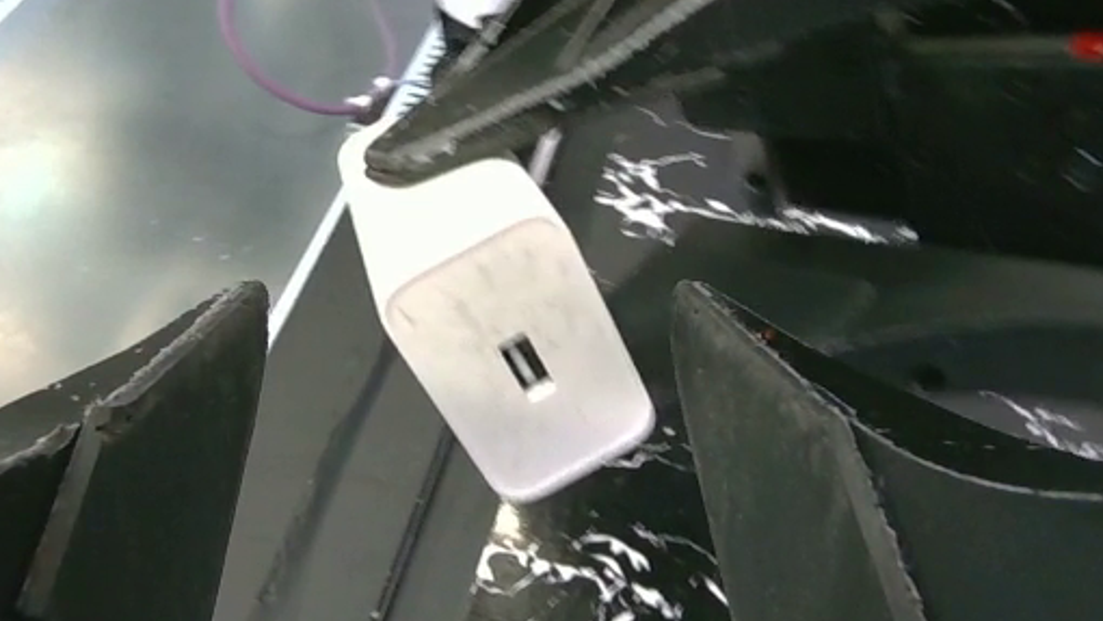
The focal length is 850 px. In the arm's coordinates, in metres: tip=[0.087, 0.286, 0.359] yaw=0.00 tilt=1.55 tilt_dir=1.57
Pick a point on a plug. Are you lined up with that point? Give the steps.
Plug: at (494, 312)
Going straight down, the gripper lands at: (465, 303)
Gap right in the image ≈ 0.004 m
Gap up in the image ≈ -0.012 m
Image right, in the arm's axes = (cos(yaw), sin(yaw)) = (cos(0.00), sin(0.00)) = (1.000, 0.000)
Image up, in the arm's axes = (-sin(yaw), cos(yaw)) = (0.000, 1.000)
Move = gap right × image right + gap up × image up = 0.004 × (1.000, 0.000) + (-0.012) × (0.000, 1.000) = (0.004, -0.012) m
Target = tip + move = (0.087, 0.286) + (0.004, -0.012) = (0.091, 0.274) m
Distance to move = √(0.004² + (-0.012)²) = 0.013 m
Lined up (within 0.02 m)? 0.013 < 0.02, so yes
